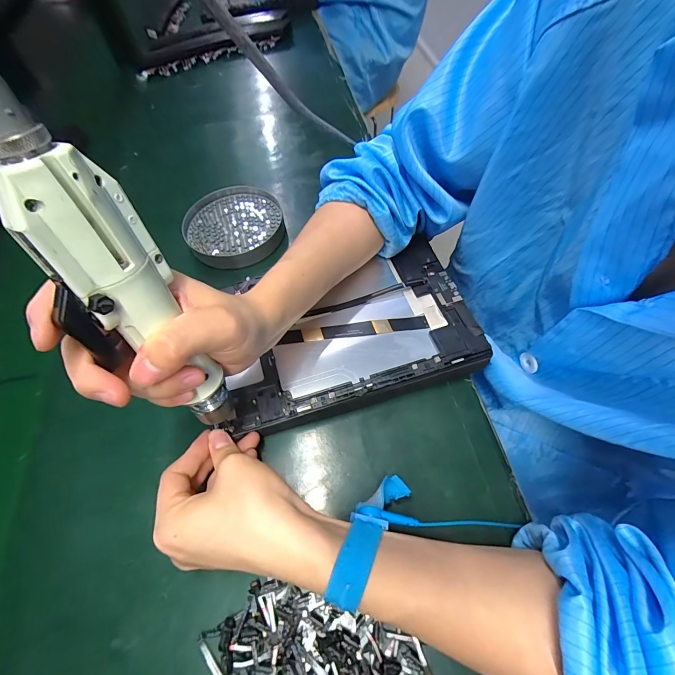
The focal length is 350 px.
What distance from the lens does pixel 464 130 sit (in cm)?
26.8

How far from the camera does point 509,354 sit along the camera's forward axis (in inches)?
14.51

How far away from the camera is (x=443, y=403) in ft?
1.02

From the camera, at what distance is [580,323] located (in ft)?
0.74

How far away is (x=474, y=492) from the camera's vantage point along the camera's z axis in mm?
276

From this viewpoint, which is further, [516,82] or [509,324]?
[509,324]

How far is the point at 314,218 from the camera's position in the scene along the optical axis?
321 millimetres

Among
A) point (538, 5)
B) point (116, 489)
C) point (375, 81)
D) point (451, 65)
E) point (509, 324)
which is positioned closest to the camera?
point (538, 5)

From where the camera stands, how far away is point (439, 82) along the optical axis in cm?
25.8

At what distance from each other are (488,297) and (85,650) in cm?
42.8

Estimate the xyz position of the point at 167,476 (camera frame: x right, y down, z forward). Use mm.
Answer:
(-116, 95, 242)

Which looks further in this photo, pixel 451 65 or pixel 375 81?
pixel 375 81

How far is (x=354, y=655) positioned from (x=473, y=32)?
423 mm

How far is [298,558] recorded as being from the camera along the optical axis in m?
0.20

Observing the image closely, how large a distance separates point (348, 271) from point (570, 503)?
13.24 inches

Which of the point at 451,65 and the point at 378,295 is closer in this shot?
the point at 451,65

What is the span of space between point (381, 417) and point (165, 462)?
7.21 inches

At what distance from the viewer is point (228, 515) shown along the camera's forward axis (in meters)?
0.21

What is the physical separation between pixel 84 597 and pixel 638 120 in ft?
1.45

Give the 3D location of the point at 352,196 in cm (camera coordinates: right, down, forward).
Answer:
(1.3, -12.4, 31.1)

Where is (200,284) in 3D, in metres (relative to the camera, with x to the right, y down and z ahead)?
(-0.084, -0.032, 0.216)

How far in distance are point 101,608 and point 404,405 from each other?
0.27m

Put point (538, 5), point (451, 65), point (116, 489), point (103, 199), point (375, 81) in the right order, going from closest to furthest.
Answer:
point (103, 199) → point (538, 5) → point (451, 65) → point (116, 489) → point (375, 81)
